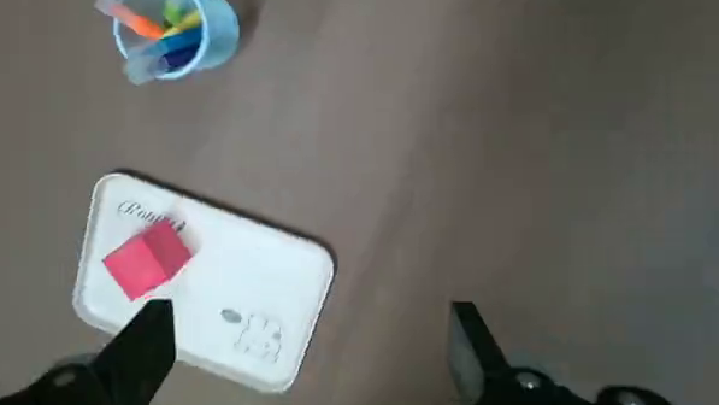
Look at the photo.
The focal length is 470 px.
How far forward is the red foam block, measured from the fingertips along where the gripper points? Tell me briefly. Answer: About 13.5 in along the axis.
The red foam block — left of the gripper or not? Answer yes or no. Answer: yes
